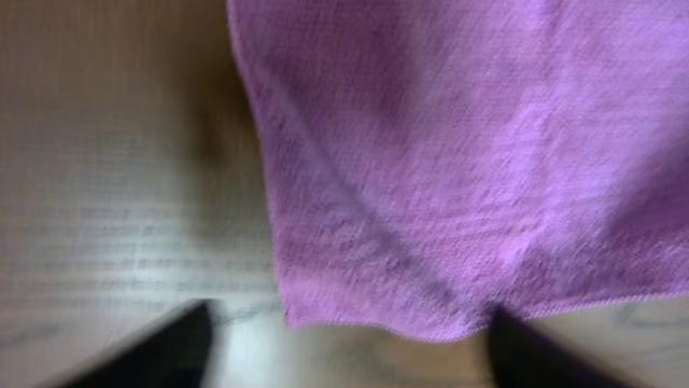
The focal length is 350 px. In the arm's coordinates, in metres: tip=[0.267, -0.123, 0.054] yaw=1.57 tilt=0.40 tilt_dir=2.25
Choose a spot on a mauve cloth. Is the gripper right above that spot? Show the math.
Mauve cloth: pixel (472, 122)
Going straight down, the gripper lands at: (299, 242)
Offset right in the picture ≈ 0.084 m
Offset up in the picture ≈ 0.053 m
Picture right, in the arm's axes = (cos(yaw), sin(yaw)) = (cos(1.57), sin(1.57)) = (0.001, 1.000)
Picture up, in the arm's axes = (-sin(yaw), cos(yaw)) = (-1.000, 0.001)
Move = offset right * picture right + offset up * picture up = 0.084 * (0.001, 1.000) + 0.053 * (-1.000, 0.001) = (-0.053, 0.084) m
New position = tip + move = (0.267, -0.123) + (-0.053, 0.084) = (0.214, -0.039) m
Distance to move = sqrt((-0.053)^2 + 0.084^2) = 0.099 m
Lined up (within 0.02 m)? 0.099 >= 0.02, so no
